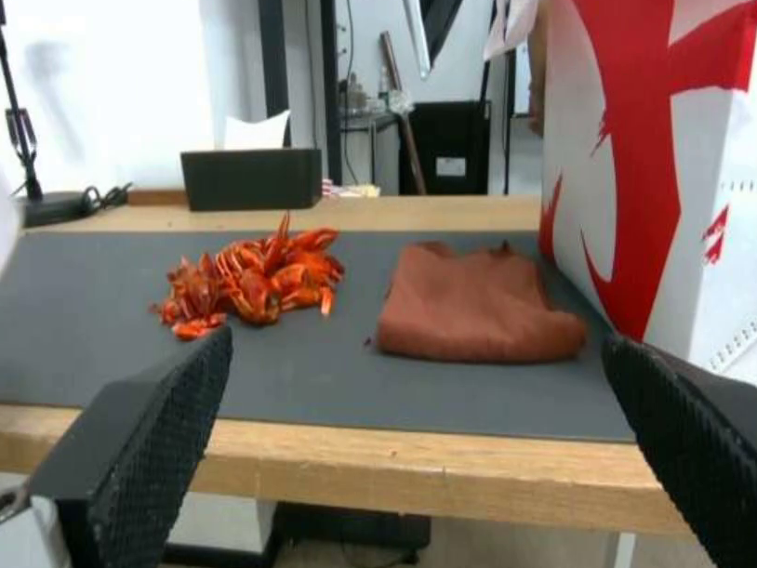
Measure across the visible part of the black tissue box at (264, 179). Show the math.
Actual size: about 25.0 cm
Opposite edges: (184, 181), (321, 178)
Size in pixels = sqrt((321 - 184)^2 + (181 - 178)^2) = 137 px
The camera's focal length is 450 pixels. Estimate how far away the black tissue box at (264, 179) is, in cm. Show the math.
Distance = focal length * actual size / size in pixels = 450 * 25.0 / 137 = 82.1 cm
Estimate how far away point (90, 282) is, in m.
0.515
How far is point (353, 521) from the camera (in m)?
1.265
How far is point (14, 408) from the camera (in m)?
0.301
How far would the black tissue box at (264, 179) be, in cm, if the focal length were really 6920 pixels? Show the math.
Distance = focal length * actual size / size in pixels = 6920 * 25.0 / 137 = 1262.8 cm
